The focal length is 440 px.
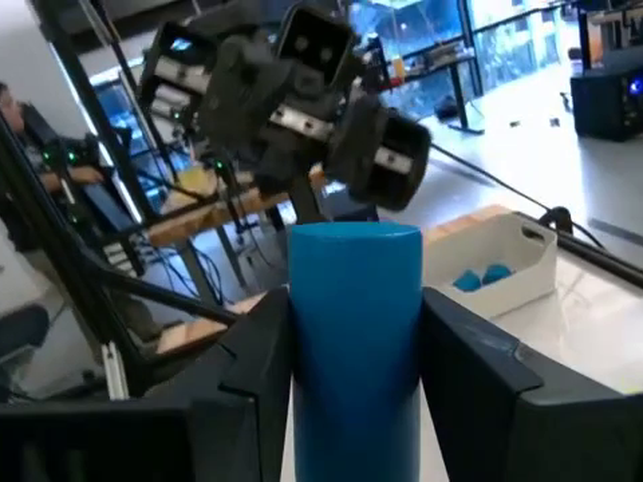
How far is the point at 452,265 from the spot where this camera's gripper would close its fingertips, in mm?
625

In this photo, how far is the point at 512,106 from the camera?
446.3 cm

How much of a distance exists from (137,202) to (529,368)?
6.593ft

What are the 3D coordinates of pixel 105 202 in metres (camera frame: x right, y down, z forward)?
(-0.919, -0.162, 1.848)

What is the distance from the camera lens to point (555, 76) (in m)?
4.398

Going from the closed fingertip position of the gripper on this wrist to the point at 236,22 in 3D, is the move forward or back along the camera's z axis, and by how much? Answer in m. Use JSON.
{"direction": "forward", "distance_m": 0.217}

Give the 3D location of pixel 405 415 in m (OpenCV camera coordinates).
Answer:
(0.018, 0.038, 0.095)

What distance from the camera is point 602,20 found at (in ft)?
10.810

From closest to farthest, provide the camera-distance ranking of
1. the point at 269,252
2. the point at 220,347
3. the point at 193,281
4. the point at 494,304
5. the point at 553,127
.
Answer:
the point at 220,347 → the point at 494,304 → the point at 193,281 → the point at 269,252 → the point at 553,127

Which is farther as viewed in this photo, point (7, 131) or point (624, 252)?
point (624, 252)

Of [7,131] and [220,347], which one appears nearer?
[220,347]

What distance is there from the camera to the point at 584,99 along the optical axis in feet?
10.756

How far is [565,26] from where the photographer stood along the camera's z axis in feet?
13.656

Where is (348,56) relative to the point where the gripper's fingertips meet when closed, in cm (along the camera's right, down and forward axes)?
(0.8, -14.3, 18.7)

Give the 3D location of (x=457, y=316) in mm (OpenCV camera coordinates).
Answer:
(27, 15, 88)

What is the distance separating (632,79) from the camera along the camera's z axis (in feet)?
9.842

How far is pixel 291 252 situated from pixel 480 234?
661 millimetres

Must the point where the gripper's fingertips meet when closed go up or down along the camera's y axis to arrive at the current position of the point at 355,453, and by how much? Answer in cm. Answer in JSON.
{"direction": "down", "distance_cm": 2.7}

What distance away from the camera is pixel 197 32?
0.836 ft

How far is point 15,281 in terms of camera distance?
2.656 metres

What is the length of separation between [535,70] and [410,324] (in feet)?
17.242

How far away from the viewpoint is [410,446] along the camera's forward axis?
0.318ft

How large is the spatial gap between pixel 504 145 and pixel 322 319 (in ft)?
13.744

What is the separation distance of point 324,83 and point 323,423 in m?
0.251

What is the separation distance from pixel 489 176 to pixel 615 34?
1.600m

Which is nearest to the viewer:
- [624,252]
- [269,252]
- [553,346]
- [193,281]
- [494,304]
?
[553,346]

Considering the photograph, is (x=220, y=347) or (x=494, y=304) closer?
(x=220, y=347)
